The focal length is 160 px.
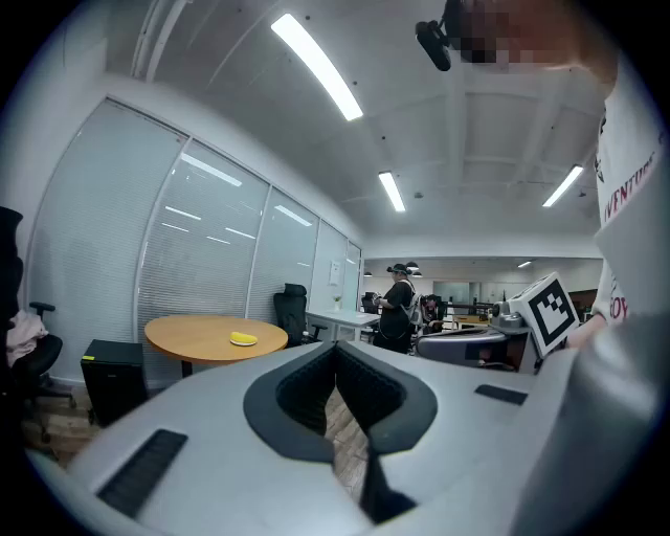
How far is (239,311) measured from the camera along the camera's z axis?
1.493m

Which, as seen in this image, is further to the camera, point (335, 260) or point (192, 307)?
point (335, 260)

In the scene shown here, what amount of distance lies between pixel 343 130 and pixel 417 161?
1441 millimetres

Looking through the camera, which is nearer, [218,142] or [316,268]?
[218,142]

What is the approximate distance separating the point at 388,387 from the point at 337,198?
3.447 metres

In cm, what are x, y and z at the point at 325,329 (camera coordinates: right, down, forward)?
(-12.4, 78.8, 189.1)

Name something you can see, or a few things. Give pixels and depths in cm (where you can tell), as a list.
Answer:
- cob (245, 338): 78.5 cm
- table (188, 334)

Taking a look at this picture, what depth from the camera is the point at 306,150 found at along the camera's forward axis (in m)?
2.311

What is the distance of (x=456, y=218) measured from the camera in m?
3.420

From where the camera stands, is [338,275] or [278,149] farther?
[338,275]

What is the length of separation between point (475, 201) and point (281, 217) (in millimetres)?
4220

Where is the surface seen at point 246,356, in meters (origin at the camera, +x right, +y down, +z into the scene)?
(-0.428, 0.438, 0.646)

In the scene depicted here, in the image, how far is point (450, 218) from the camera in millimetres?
3493

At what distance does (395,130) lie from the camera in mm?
1958

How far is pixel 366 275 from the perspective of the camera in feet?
20.225

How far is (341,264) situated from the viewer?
329.9 cm

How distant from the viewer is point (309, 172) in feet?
7.917

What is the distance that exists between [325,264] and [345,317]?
1.094m
